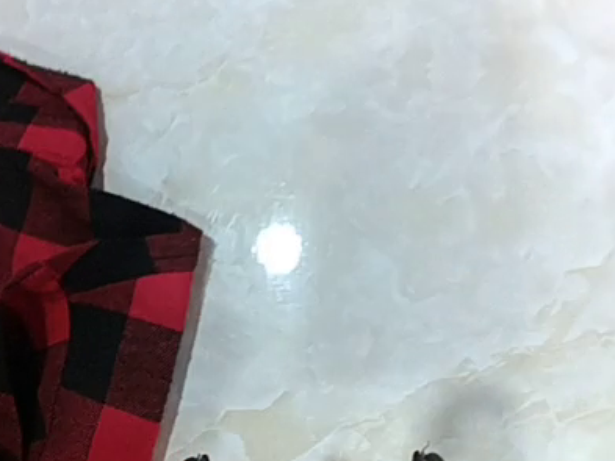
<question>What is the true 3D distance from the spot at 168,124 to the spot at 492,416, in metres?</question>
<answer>0.186 metres.</answer>
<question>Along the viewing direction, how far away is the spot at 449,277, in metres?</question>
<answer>0.207 metres.</answer>
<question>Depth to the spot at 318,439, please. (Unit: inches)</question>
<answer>7.8 inches.</answer>
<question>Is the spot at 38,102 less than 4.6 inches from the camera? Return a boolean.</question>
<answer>False</answer>
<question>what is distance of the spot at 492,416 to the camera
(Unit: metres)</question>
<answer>0.194 metres.</answer>
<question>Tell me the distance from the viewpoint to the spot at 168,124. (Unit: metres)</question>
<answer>0.232 metres.</answer>
